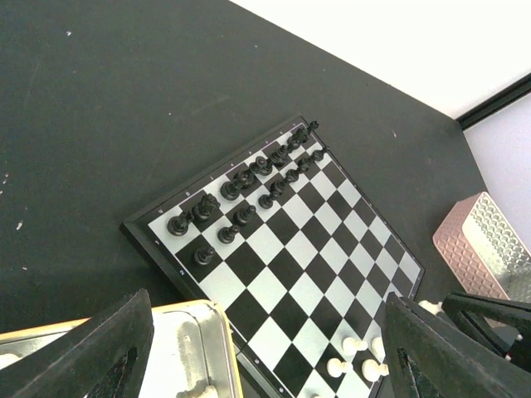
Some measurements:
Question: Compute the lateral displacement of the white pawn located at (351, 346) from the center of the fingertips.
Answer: right 80 millimetres

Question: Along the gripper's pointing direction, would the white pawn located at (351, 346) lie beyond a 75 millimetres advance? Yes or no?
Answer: yes

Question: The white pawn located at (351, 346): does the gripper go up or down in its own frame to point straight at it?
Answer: down

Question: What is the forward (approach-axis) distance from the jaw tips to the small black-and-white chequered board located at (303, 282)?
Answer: 188 millimetres

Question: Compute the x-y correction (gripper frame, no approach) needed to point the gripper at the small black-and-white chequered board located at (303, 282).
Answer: right 33 millimetres and down 143 millimetres

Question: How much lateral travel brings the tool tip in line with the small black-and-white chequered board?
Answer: right 33 millimetres

